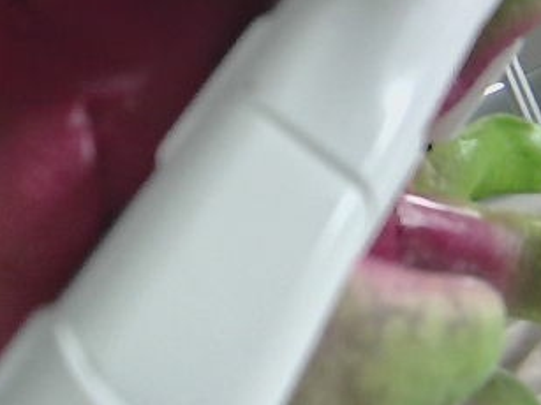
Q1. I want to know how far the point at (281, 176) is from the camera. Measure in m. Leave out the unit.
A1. 0.067

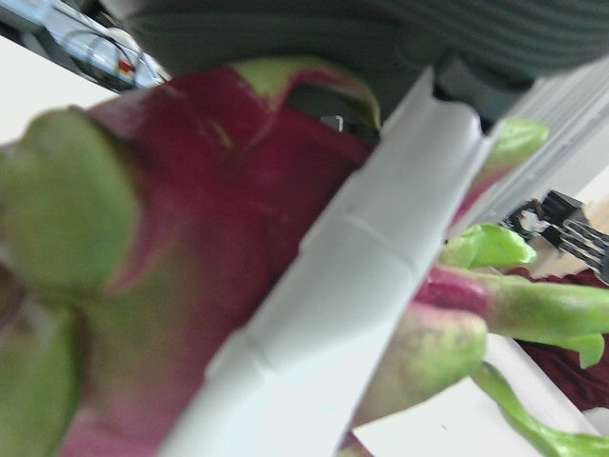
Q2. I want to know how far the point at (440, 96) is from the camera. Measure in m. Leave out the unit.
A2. 0.072

